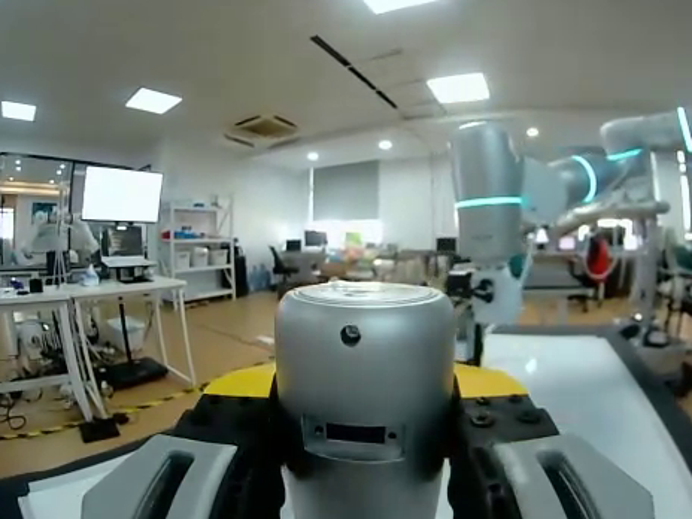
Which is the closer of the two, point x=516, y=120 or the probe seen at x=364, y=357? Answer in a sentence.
Looking at point x=516, y=120 and the probe seen at x=364, y=357, the camera sits closer to the probe seen at x=364, y=357.
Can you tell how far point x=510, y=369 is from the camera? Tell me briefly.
Along the camera's viewing axis, point x=510, y=369 is 0.52 meters out.
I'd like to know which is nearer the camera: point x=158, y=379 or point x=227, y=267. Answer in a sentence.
Between point x=158, y=379 and point x=227, y=267, the one more in the foreground is point x=158, y=379.
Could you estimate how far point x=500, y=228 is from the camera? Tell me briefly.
Measured from the camera, point x=500, y=228 is 0.38 meters away.
